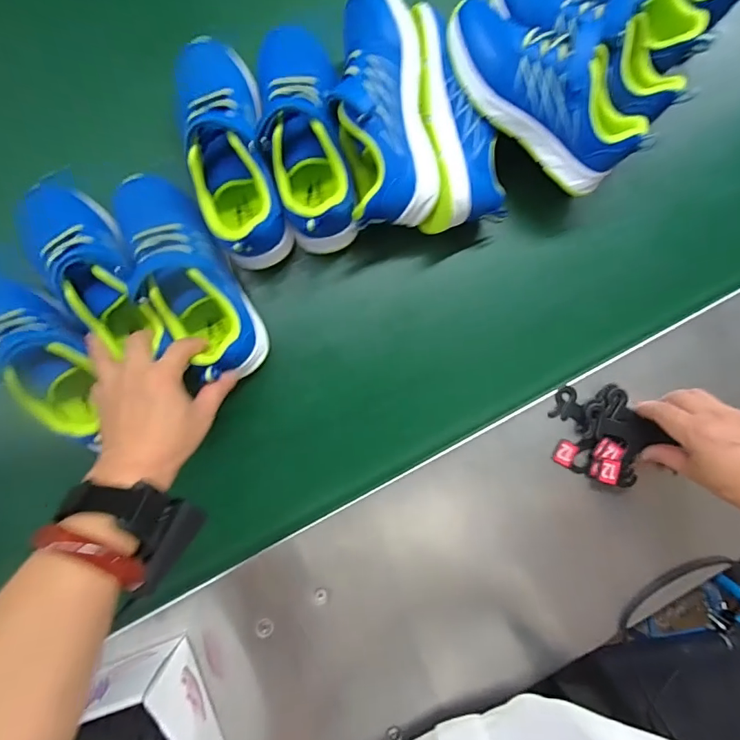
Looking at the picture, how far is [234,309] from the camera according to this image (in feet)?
1.301

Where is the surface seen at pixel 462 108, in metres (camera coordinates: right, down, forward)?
(0.085, -0.239, 0.408)

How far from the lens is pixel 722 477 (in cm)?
36.5

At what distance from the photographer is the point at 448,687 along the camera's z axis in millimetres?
463

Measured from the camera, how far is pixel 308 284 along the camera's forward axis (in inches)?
18.29

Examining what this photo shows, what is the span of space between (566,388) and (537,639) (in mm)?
295

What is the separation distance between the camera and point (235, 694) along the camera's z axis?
44.6cm

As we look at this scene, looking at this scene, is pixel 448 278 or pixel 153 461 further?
pixel 448 278

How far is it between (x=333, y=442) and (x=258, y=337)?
13.3 cm

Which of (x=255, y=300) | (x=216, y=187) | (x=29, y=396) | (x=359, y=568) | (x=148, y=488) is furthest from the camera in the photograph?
(x=359, y=568)

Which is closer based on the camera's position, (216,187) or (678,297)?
(216,187)

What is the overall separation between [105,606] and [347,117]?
0.393m

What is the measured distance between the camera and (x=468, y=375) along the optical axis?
1.620 feet

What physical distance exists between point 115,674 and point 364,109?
1.650 ft

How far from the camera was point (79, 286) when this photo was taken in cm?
37.7

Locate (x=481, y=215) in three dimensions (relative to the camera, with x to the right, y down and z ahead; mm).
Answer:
(108, -150, 433)

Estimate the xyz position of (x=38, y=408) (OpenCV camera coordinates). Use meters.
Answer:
(-0.276, 0.032, 0.372)

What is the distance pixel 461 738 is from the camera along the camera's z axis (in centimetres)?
25.3

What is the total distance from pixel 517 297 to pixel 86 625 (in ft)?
1.491

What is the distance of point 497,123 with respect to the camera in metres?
0.414

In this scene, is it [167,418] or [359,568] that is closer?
[167,418]

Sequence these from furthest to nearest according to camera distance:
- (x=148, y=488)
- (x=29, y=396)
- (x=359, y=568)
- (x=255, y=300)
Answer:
(x=359, y=568), (x=255, y=300), (x=29, y=396), (x=148, y=488)
